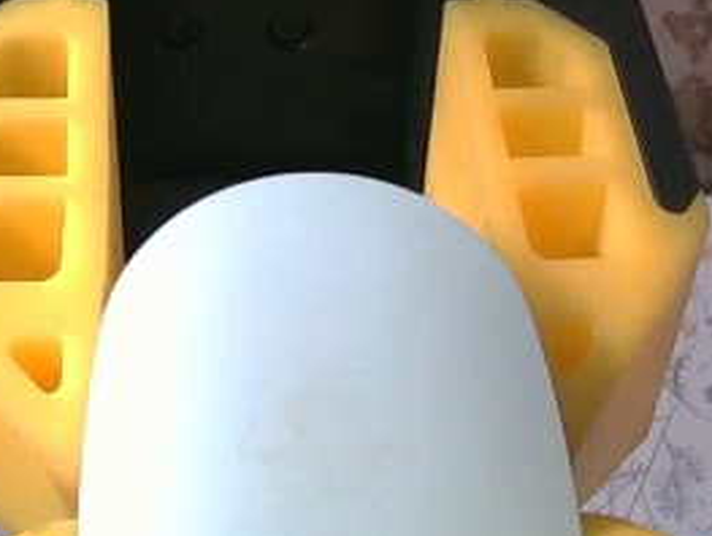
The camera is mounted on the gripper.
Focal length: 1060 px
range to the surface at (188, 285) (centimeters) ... 9
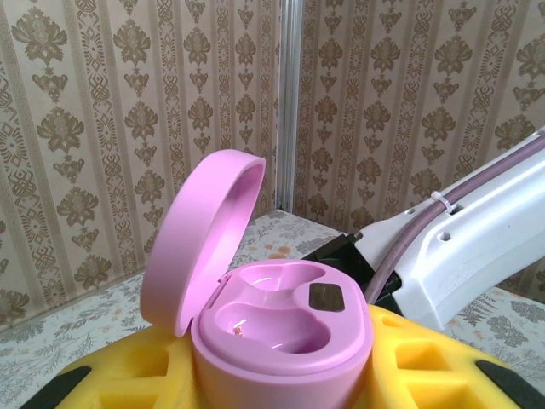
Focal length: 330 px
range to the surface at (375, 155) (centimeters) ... 82
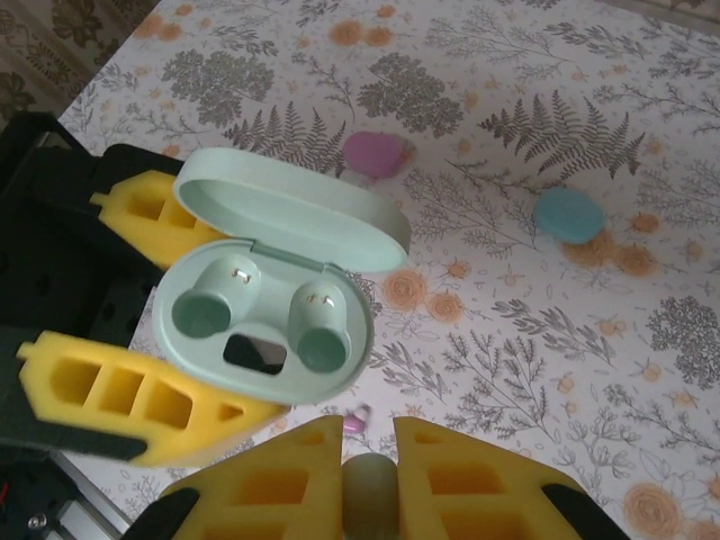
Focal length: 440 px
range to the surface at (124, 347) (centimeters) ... 17
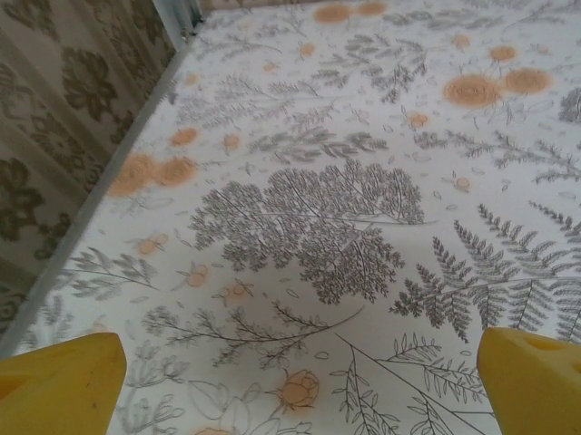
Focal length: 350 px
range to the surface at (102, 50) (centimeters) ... 36
